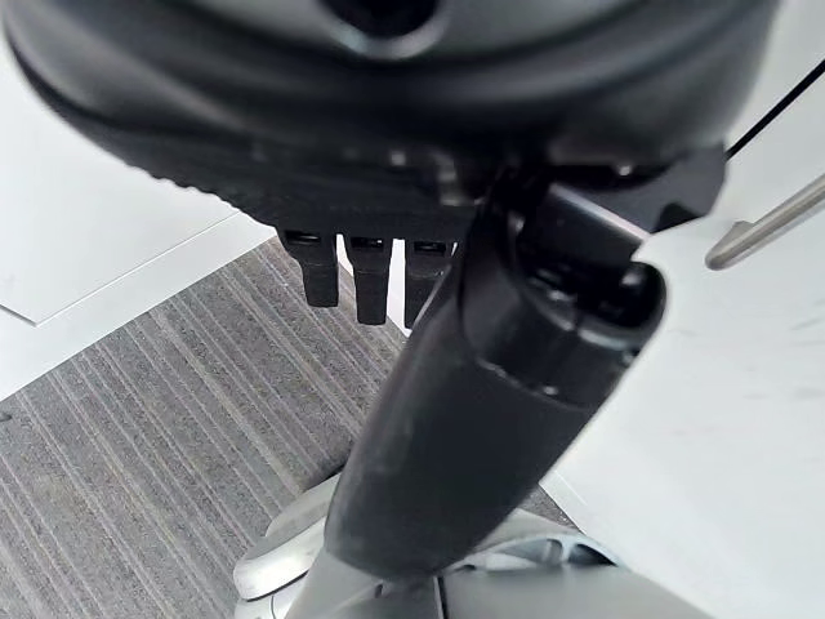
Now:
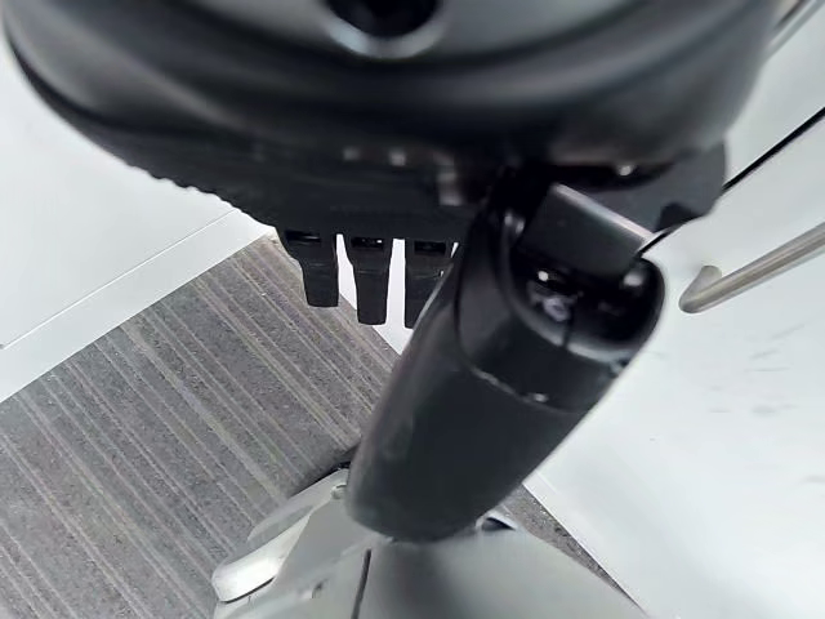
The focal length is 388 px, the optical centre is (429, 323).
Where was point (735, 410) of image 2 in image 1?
[770, 396]
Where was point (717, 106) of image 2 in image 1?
on the gripper
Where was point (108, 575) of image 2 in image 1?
[124, 553]
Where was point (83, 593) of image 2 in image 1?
[98, 569]
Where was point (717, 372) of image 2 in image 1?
[749, 350]
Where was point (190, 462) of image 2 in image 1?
[207, 445]
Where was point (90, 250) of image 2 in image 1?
[120, 234]
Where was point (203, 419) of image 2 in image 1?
[222, 405]
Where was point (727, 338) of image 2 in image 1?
[761, 308]
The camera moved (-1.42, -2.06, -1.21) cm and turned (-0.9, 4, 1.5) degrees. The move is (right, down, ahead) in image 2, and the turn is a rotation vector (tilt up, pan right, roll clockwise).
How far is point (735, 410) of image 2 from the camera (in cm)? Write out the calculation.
Same point in image 1: (770, 396)
Lens distortion: small
Corrected for the turn = (770, 396) rotated by (0.9, -4, -1.5) degrees = (725, 378)
Disparity in y = 378 - 410 = -32 px
Pixels from centre = 378 - 323 = 55 px
Depth = (focal length * move down - pixels from centre * move ahead) / disparity = (388 * (-2.06) - 55 * (-1.21)) / (-32) = (-799.28 - (-66.55)) / (-32) = -732.73 / (-32) = 22.9 cm
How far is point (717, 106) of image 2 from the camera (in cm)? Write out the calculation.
Same point in image 1: it moves with the camera, so can't triangulate
Depth by eye: about 4.5 cm
